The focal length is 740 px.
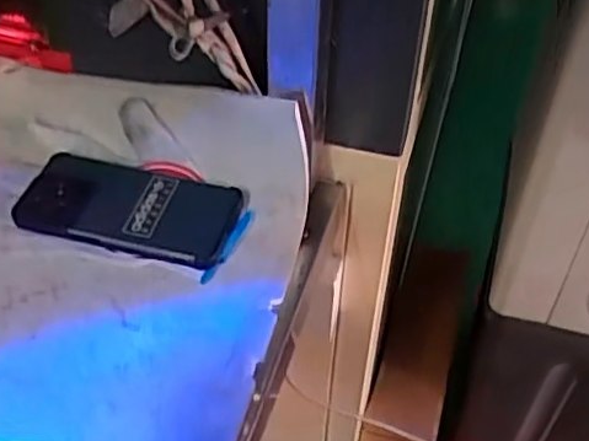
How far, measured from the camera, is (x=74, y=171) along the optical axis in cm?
62.4

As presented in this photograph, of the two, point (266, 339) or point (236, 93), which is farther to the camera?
point (236, 93)

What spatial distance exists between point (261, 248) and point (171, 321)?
0.099 meters

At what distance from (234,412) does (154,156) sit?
0.247 m

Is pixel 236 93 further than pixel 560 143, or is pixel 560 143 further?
pixel 560 143

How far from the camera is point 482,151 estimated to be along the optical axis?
125.7cm

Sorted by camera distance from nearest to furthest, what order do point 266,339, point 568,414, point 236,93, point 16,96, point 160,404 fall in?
1. point 160,404
2. point 266,339
3. point 236,93
4. point 16,96
5. point 568,414

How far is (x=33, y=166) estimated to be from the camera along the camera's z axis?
647 mm

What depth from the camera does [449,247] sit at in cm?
137.0

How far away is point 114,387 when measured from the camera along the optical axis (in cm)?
49.9

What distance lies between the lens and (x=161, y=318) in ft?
1.774

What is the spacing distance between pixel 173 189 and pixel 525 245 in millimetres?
404

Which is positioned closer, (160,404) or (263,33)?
(160,404)

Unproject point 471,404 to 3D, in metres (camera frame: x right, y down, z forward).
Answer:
(0.243, 0.254, 1.001)

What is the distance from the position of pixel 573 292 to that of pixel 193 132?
0.464 m

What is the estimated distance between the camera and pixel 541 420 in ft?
3.373

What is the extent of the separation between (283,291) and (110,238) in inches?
5.45

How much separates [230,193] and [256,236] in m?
0.043

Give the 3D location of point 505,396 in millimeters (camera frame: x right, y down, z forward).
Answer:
(282, 235, 968)

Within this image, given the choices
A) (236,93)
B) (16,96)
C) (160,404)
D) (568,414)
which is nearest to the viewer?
(160,404)

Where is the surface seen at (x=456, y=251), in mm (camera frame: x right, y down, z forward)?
(306, 58, 1380)

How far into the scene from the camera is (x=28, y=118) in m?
0.652

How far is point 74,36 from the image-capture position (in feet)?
2.076
